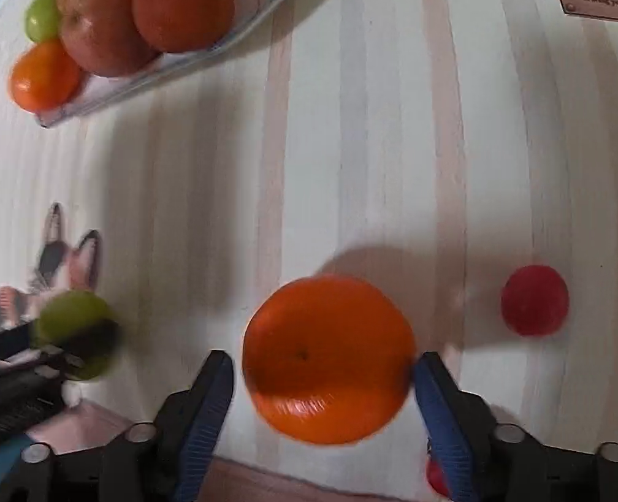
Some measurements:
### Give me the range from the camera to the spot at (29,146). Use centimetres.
29.5 centimetres

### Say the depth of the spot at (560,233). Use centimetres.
12.5 centimetres

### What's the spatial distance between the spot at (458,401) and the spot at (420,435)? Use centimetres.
7.2 centimetres

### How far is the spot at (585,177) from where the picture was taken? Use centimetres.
12.1 centimetres

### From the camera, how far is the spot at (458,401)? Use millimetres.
84 millimetres

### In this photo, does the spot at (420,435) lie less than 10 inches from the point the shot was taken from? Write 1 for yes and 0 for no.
1

